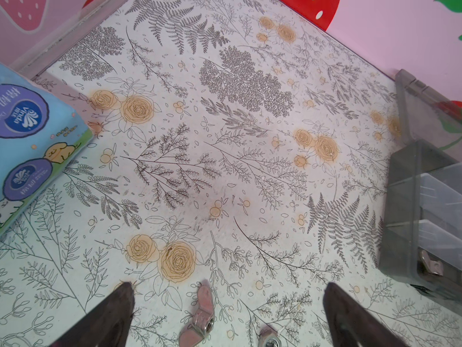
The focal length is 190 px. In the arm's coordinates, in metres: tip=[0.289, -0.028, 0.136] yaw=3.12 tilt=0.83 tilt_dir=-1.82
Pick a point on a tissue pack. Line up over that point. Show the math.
Tissue pack: at (24, 134)
Where the gripper would land: (198, 273)
Offset right in the image ≈ -0.153 m
Offset up in the image ≈ 0.106 m
Image right, in the arm's axes = (cos(yaw), sin(yaw)) = (cos(3.12), sin(3.12)) = (-1.000, 0.022)
Image up, in the arm's axes = (-sin(yaw), cos(yaw)) = (-0.022, -1.000)
Move = offset right · image right + offset up · image up = -0.153 · (-1.000, 0.022) + 0.106 · (-0.022, -1.000) = (0.151, -0.109) m
New position = tip + move = (0.289, -0.028) + (0.151, -0.109) = (0.440, -0.137) m
Length of the move = √(0.151² + (-0.109)²) = 0.186 m
Lined up before the move (within 0.02 m)? 0.186 ≥ 0.02, so no
